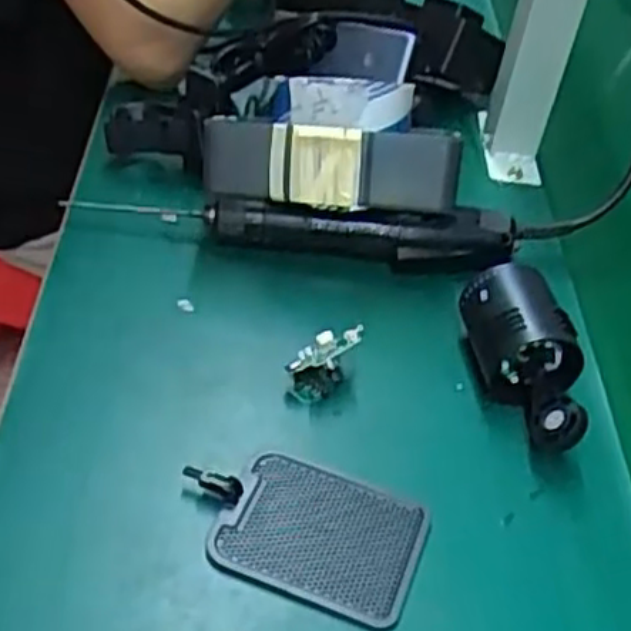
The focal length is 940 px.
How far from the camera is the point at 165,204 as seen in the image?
64.5 cm

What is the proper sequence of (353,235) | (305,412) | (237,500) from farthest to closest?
(353,235)
(305,412)
(237,500)

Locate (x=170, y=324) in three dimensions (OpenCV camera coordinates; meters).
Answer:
(-0.089, 0.005, 0.573)

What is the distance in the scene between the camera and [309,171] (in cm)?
58.1

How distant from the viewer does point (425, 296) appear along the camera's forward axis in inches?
24.52

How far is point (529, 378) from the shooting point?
0.556 metres

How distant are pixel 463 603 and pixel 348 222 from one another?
0.266 metres

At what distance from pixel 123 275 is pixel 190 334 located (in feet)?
0.236

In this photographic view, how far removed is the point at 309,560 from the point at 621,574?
6.27 inches

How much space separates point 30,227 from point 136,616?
2.167 feet

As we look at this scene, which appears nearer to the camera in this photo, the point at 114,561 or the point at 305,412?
the point at 114,561

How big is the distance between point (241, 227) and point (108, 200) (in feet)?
0.332

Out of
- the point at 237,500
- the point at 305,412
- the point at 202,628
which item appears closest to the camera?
the point at 202,628

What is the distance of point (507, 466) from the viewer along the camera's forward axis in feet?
1.731

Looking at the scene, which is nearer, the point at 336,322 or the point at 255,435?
the point at 255,435

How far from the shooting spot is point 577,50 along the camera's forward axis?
28.30 inches

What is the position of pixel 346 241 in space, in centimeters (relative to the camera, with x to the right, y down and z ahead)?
(2.1, -4.9, 63.0)

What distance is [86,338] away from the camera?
1.829 ft

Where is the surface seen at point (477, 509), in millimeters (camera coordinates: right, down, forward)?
(87, 104, 504)

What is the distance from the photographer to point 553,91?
0.734 meters

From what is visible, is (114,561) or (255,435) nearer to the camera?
(114,561)

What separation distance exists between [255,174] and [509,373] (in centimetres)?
20.3

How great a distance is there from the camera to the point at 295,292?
0.605 m
